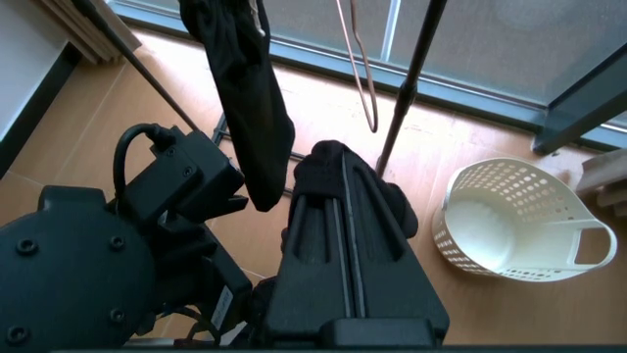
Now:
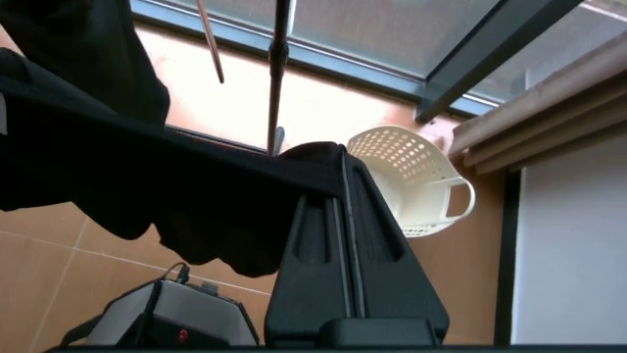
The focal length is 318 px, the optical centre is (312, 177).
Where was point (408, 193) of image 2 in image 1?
[523, 232]
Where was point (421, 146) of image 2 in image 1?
[543, 181]
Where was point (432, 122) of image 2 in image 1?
[555, 153]
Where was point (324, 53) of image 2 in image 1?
[432, 81]
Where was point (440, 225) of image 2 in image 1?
[567, 271]
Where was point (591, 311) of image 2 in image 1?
out of view
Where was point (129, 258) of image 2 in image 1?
[242, 266]
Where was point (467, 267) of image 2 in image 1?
[602, 326]
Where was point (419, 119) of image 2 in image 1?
[539, 150]
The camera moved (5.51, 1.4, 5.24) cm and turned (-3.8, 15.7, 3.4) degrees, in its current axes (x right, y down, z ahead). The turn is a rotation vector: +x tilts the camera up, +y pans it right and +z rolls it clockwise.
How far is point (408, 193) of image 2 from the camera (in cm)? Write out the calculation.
Same point in image 1: (523, 232)
Lens distortion: small
Corrected for the turn = (523, 232) rotated by (3.8, -15.7, -3.4) degrees = (415, 196)
Shift in x = 415 - 408 = 7 px, too small to triangulate
Depth ≈ 129.5 cm
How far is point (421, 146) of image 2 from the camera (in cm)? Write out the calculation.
Same point in image 1: (543, 181)
Lens distortion: small
Corrected for the turn = (543, 181) rotated by (3.8, -15.7, -3.4) degrees = (429, 151)
Shift in x = 429 - 421 = 8 px, too small to triangulate
Depth ≈ 111.7 cm
